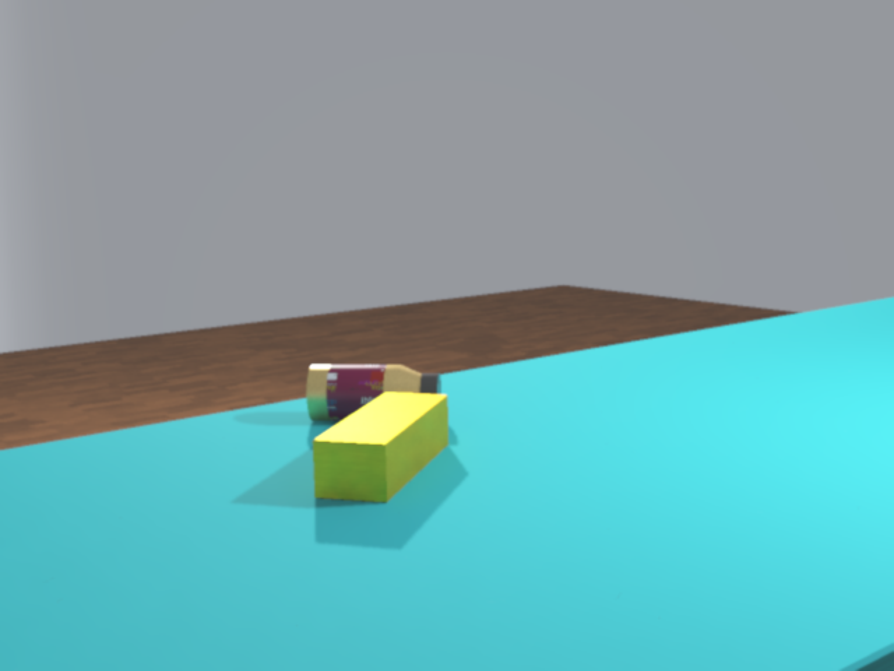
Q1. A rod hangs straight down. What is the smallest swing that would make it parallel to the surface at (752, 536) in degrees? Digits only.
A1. 90

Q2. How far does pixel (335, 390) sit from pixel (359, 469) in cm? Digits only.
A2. 19.0

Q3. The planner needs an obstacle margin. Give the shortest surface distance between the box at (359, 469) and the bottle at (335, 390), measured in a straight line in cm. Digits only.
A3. 4.4

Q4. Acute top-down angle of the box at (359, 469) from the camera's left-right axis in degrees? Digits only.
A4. 74

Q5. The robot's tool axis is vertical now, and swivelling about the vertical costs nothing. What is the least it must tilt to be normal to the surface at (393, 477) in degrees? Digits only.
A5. 90

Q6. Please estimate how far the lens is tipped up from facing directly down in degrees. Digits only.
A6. 81

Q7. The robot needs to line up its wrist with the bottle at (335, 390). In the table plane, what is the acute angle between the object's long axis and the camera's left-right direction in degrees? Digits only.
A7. 6

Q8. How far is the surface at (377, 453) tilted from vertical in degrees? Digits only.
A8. 0

